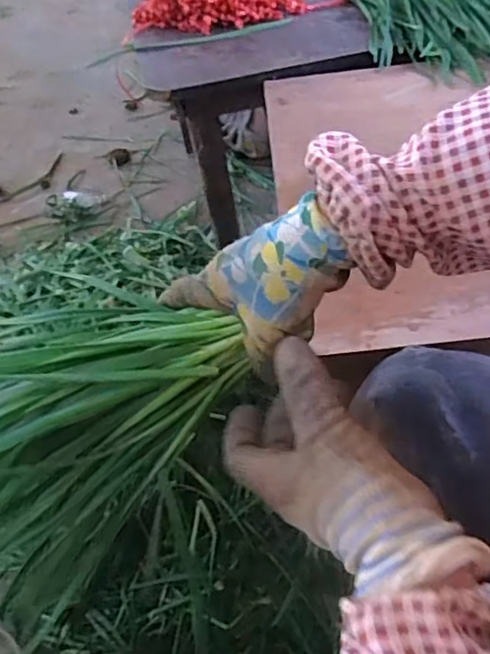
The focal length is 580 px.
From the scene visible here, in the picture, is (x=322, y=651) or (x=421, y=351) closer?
(x=421, y=351)

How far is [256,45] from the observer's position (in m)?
0.806

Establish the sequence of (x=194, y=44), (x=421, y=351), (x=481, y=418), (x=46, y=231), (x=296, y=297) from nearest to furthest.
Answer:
(x=296, y=297), (x=481, y=418), (x=421, y=351), (x=194, y=44), (x=46, y=231)

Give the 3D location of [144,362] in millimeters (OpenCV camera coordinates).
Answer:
(-62, 22, 363)

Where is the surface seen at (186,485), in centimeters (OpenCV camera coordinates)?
(-7.4, 20.2, 74.8)

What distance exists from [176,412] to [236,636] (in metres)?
0.419

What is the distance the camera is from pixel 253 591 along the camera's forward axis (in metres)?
0.701

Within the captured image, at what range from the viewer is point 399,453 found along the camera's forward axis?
1.410 ft

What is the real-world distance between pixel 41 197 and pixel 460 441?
106.3 cm

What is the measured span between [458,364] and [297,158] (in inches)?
12.73

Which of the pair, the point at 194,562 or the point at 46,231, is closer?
the point at 194,562

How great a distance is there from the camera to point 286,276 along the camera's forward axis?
32.7 centimetres

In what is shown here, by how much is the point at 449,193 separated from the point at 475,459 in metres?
0.205

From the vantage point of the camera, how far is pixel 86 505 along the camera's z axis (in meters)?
0.405

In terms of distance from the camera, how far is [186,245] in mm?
1074

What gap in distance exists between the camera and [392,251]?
1.034ft

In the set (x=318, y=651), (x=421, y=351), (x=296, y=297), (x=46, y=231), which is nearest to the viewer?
(x=296, y=297)

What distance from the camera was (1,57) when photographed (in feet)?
5.298

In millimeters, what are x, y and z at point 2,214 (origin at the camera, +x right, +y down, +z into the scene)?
(-509, -237, 1236)

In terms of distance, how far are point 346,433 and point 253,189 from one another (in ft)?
3.299

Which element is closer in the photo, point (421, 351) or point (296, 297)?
point (296, 297)

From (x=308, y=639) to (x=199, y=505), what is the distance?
0.201 m

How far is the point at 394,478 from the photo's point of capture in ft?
0.907
